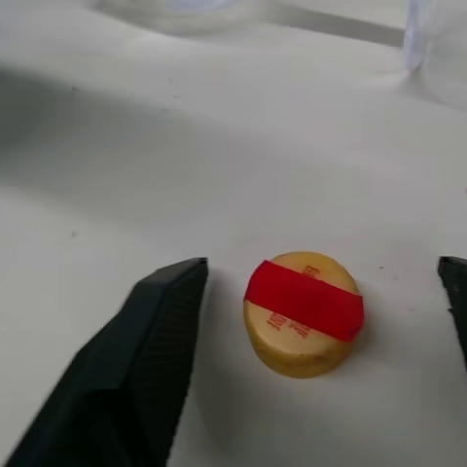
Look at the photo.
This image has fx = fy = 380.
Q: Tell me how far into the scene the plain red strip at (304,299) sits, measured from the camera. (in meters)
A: 0.093 meters
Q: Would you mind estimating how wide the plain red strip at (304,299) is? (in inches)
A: 0.4 inches
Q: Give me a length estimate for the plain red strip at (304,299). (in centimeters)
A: 2.9 centimeters
